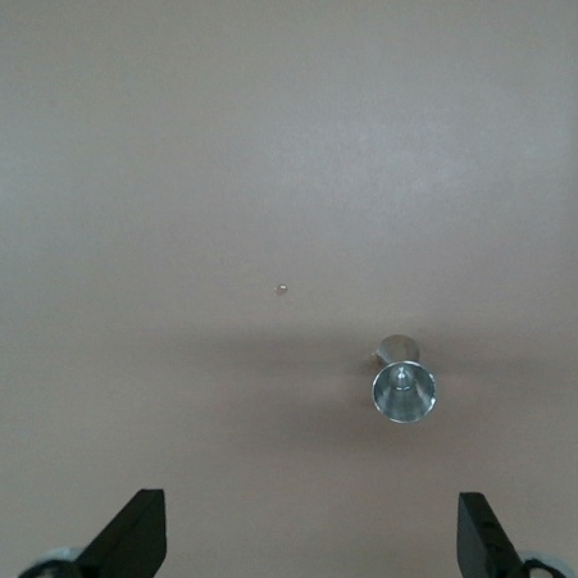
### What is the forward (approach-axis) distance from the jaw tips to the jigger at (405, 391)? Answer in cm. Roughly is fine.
21 centimeters

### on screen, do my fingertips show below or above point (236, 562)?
above

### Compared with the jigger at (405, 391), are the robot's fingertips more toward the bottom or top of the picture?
bottom

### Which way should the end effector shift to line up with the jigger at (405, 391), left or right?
right

